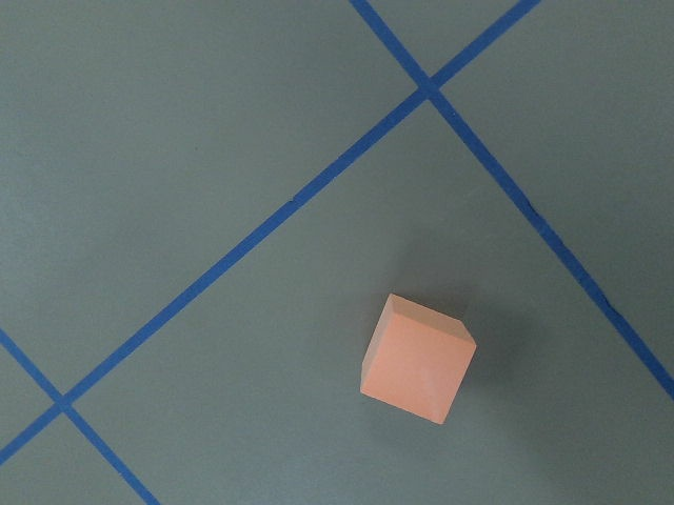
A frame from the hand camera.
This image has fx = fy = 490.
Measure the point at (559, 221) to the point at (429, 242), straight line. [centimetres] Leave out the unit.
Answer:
9.8
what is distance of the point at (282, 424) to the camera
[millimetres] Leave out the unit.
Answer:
411
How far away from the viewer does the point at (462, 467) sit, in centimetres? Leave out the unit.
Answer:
40.4
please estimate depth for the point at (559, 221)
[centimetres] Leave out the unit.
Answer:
36.9
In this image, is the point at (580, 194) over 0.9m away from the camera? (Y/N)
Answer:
N
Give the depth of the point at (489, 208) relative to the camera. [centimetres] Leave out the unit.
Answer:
37.1
